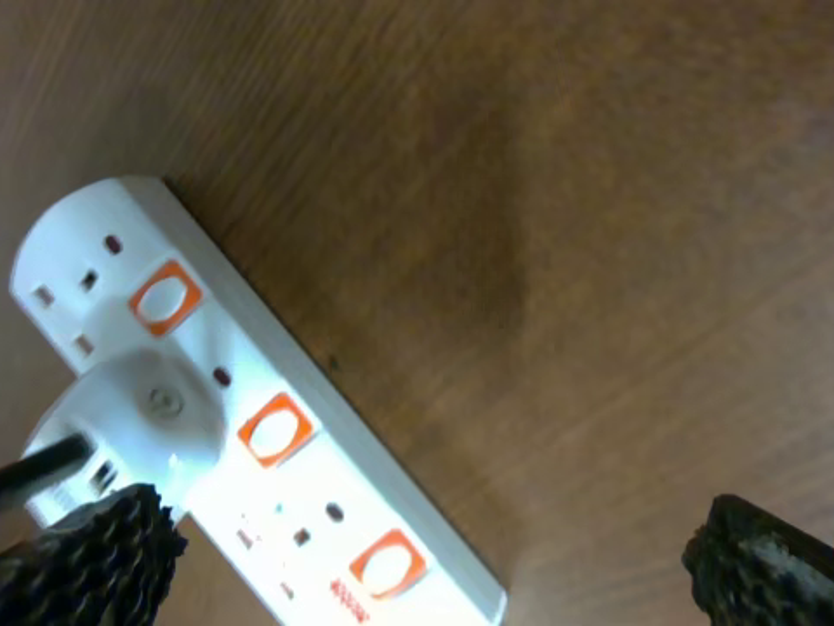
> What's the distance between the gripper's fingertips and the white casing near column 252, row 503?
11.1 centimeters
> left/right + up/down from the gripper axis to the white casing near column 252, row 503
left by 6.1 centimeters, down by 6.2 centimeters
